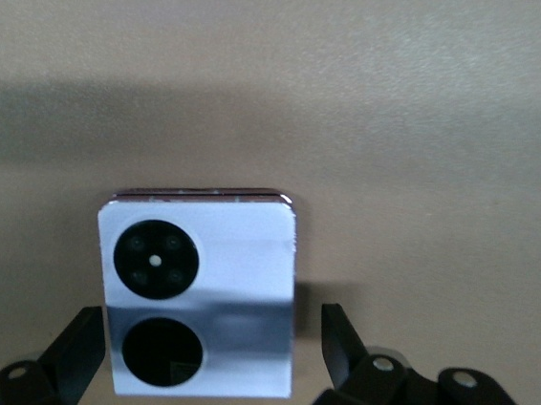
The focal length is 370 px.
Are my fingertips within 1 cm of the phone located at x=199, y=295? no
